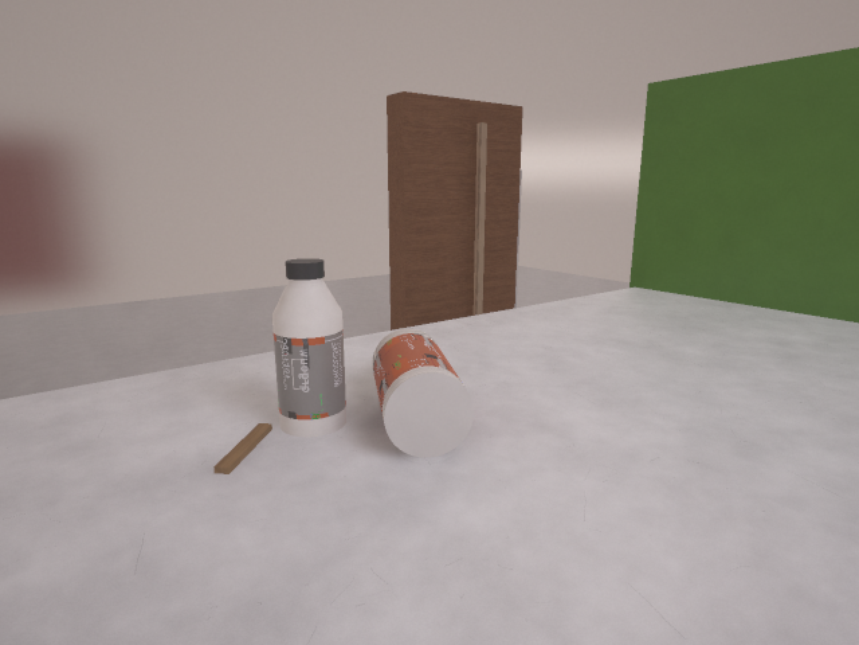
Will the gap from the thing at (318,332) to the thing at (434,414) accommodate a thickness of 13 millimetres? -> yep
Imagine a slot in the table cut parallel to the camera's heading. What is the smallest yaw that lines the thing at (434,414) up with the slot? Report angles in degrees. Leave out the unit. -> 10
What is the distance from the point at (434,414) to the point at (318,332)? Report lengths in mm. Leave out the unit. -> 109
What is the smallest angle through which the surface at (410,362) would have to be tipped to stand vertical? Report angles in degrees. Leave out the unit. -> 73
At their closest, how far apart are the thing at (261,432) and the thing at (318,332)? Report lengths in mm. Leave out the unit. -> 7
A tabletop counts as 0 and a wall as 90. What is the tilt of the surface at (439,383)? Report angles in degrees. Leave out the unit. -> 90
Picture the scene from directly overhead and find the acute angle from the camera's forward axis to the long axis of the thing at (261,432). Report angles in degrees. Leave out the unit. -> 7
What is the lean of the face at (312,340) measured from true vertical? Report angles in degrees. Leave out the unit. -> 0
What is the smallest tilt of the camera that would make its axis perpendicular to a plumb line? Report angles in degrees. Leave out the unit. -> 14
